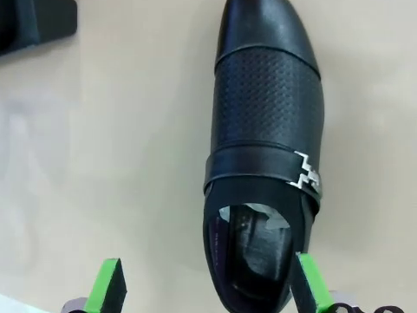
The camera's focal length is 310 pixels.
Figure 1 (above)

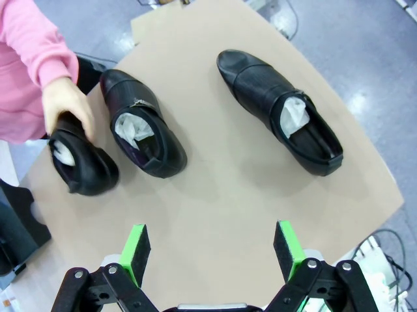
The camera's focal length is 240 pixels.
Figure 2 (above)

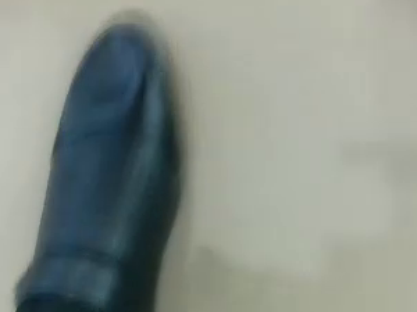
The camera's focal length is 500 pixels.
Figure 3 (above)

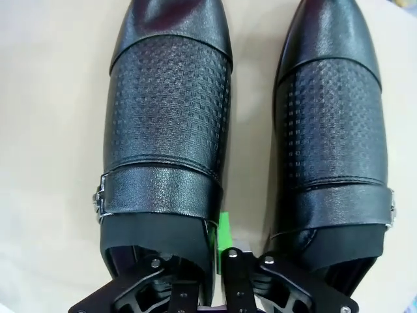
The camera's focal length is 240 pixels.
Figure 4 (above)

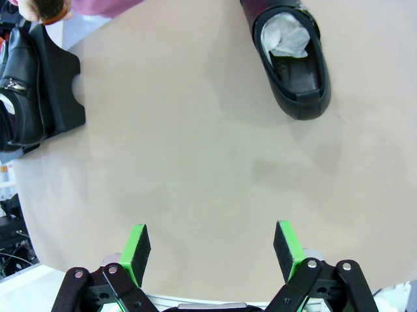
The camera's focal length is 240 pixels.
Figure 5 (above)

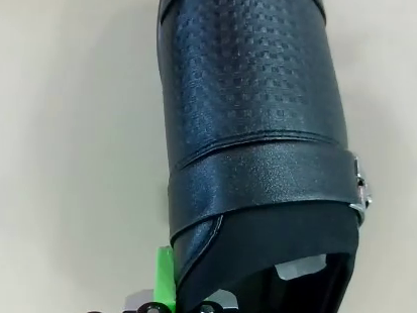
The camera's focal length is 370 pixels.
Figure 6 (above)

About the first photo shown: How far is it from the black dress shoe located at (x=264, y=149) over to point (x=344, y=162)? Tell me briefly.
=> Somewhere around 10.5 centimeters.
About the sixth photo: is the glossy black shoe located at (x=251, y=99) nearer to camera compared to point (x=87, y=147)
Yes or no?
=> yes
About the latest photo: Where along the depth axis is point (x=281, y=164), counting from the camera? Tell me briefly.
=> Around 11.0 centimeters.
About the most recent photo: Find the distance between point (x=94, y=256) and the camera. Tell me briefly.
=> It's 27.3 centimeters away.
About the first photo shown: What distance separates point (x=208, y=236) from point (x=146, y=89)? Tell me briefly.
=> Best guess: 16.1 centimeters.
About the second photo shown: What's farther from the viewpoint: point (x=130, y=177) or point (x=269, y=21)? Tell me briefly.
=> Point (x=269, y=21) is farther.
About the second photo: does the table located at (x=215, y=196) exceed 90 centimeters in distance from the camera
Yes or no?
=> no
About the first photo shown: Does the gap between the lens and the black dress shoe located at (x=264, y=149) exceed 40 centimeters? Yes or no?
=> no
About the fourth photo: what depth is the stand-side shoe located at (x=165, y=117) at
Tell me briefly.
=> 11.4 centimeters.
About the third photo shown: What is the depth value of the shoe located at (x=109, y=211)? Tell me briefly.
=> Somewhere near 25.6 centimeters.
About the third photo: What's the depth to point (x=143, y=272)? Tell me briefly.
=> About 26.1 centimeters.
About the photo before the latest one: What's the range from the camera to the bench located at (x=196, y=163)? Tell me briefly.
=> Around 37.6 centimeters.
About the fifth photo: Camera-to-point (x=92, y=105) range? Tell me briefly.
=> It's roughly 44.6 centimeters from the lens.
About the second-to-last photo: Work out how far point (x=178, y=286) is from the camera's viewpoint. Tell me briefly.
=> 42.0 centimeters.
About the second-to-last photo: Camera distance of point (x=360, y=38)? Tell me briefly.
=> It's 26.2 centimeters away.
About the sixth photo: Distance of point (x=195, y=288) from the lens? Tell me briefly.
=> Maybe 11.0 centimeters.
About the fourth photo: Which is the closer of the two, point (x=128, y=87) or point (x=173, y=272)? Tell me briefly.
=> Point (x=173, y=272) is nearer.
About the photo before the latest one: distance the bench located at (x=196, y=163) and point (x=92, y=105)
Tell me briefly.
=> I'd say 26.5 centimeters.
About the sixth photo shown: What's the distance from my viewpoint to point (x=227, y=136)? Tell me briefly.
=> It's 11.5 centimeters away.
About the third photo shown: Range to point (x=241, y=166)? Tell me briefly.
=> The depth is 30.4 centimeters.
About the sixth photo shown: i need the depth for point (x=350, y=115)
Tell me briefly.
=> 23.6 centimeters or so.
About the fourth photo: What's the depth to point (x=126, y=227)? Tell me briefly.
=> Roughly 10.0 centimeters from the viewpoint.
